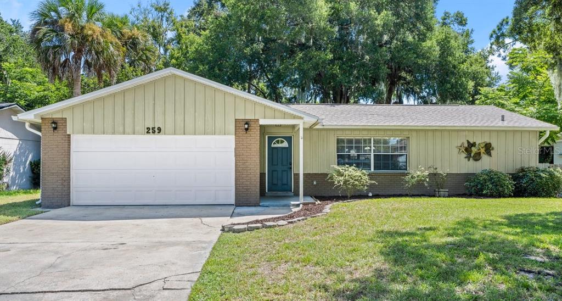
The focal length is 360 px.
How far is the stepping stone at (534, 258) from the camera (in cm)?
434.4
